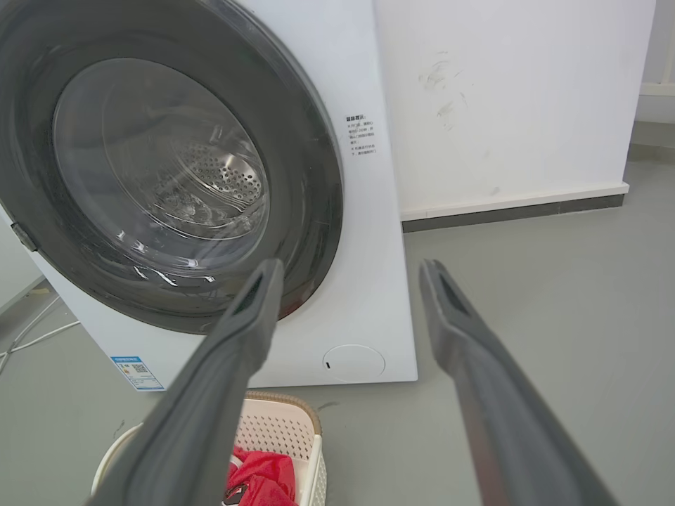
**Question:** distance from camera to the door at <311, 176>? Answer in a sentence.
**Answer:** From the lens, the door at <311, 176> is about 391 mm away.

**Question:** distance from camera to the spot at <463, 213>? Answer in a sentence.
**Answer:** From the lens, the spot at <463, 213> is about 1075 mm away.

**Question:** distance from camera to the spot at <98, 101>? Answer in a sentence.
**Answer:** From the lens, the spot at <98, 101> is about 442 mm away.

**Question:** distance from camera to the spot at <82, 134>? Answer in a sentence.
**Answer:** From the lens, the spot at <82, 134> is about 477 mm away.

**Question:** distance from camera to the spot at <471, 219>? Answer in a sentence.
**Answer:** From the lens, the spot at <471, 219> is about 1091 mm away.

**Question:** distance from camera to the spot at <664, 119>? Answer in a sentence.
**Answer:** From the lens, the spot at <664, 119> is about 1299 mm away.

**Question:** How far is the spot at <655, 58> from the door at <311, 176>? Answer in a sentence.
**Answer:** The straight-line distance between the spot at <655, 58> and the door at <311, 176> is 1577 mm.

